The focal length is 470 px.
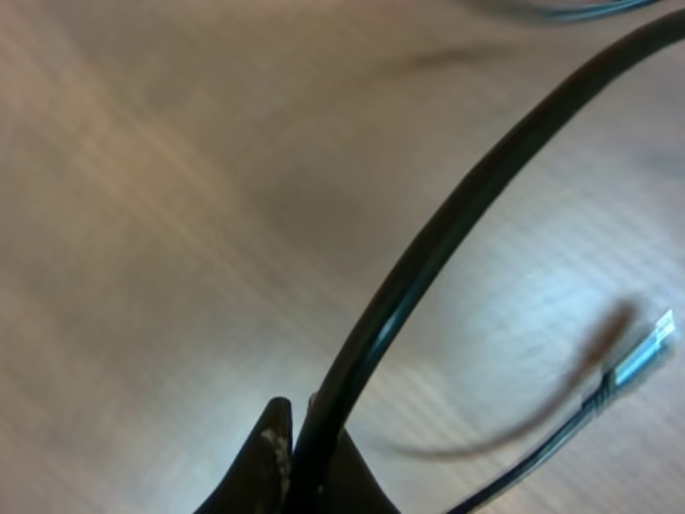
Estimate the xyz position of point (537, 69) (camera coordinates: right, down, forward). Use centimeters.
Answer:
(7.5, -7.2, 18.4)

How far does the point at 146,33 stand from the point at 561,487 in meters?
0.269

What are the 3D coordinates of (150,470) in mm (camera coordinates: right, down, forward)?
(-98, 109, 227)

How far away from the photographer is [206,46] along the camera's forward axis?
203 millimetres

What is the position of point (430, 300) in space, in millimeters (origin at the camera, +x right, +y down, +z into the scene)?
(36, 18, 198)

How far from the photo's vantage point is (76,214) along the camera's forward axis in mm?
219

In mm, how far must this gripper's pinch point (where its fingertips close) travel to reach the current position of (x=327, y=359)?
113

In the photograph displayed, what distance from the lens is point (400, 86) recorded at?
7.56 inches

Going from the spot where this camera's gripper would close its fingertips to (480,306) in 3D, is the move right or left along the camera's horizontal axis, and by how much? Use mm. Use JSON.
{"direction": "right", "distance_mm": 65}

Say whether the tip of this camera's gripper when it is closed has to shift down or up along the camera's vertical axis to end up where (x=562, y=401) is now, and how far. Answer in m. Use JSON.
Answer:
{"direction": "down", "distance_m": 0.025}

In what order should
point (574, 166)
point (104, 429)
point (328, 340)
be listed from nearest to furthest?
1. point (574, 166)
2. point (328, 340)
3. point (104, 429)

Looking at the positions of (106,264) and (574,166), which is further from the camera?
(106,264)

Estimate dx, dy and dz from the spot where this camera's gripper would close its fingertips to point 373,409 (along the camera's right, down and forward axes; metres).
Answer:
(0.022, 0.033, 0.112)

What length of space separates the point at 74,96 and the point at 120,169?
0.043 metres

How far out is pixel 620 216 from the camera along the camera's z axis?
0.607ft

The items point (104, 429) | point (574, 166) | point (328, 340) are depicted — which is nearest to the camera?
point (574, 166)

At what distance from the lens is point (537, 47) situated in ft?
0.602

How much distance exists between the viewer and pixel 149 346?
22.0cm

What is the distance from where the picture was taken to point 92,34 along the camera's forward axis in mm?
211

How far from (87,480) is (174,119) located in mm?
193

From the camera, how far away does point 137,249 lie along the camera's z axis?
0.216 m

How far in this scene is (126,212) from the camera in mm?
215

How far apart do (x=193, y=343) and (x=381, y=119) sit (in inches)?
5.25

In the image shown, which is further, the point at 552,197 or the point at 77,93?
the point at 77,93

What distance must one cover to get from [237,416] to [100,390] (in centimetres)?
7.5

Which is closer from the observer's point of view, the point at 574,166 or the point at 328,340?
the point at 574,166

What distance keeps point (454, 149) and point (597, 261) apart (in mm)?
71
